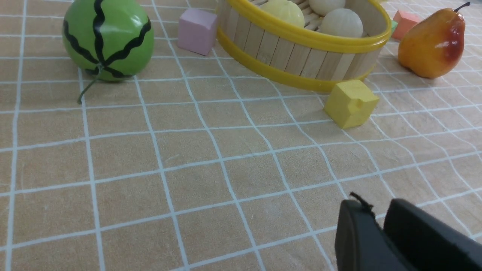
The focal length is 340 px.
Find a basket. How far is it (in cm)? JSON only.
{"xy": [308, 59], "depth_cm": 35.5}
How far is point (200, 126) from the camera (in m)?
0.296
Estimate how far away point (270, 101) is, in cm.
34.7
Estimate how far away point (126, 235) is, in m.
0.212
